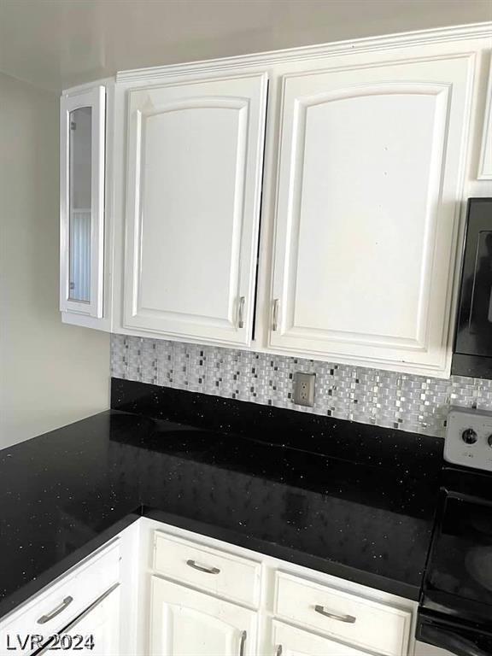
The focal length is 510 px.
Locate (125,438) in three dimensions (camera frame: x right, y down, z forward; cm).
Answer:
(-45, 42, 190)

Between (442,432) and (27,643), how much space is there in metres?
1.28

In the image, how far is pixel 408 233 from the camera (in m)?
1.35

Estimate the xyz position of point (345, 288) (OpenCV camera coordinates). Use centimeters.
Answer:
(28, -11, 143)

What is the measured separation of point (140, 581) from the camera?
57.7 inches

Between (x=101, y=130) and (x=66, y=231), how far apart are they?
1.24 ft

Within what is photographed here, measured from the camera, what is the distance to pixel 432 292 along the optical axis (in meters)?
1.34

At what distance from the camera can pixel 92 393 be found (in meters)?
2.22

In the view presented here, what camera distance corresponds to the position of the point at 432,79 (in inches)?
50.9

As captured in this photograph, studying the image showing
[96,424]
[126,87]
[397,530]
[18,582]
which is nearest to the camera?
[18,582]

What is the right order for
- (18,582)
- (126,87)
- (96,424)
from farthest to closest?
(96,424) > (126,87) > (18,582)

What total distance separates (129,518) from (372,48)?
142 centimetres

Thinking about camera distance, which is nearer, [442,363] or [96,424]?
[442,363]

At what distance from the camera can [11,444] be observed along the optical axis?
7.78 feet

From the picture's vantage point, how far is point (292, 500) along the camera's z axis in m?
1.48

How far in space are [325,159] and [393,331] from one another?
519mm

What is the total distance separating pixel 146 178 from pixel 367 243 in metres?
0.75

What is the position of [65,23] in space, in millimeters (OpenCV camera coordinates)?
(-495, -835, 1391)

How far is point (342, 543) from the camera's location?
4.13 feet

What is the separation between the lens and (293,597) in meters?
1.25

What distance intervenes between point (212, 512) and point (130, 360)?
0.93 metres

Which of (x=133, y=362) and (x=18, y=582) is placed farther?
(x=133, y=362)
